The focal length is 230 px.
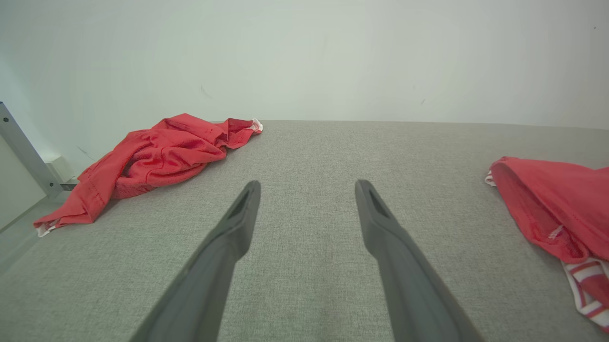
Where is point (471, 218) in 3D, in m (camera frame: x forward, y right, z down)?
(0.233, 0.174, 0.040)

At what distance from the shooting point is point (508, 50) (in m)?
0.528

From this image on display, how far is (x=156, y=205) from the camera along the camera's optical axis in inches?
10.56

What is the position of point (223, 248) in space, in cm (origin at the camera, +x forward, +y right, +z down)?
(7.4, -2.6, 2.2)

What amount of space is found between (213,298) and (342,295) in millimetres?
144

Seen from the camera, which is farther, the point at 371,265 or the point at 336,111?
the point at 336,111

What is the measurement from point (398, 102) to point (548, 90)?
1.296 ft

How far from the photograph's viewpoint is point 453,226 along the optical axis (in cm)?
22.6

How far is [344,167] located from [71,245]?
32.0 centimetres

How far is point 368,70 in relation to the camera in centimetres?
57.2

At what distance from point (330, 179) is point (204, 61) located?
50.9 cm

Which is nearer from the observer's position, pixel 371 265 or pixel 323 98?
pixel 371 265

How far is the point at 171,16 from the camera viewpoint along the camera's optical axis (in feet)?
1.741

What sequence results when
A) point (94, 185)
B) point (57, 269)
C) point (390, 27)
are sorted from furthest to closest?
point (390, 27)
point (94, 185)
point (57, 269)

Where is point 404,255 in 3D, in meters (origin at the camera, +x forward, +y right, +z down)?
(0.071, 0.032, 0.024)

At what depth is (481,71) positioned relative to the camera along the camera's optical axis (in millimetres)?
558

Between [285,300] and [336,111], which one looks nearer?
[285,300]

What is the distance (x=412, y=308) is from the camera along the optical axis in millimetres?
60

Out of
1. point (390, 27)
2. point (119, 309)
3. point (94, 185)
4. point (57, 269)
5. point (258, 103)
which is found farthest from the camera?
point (258, 103)

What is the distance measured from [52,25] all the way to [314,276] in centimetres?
88.7

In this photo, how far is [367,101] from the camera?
2.012 ft

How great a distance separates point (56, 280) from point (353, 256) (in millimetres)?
274

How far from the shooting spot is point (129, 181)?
0.265 m
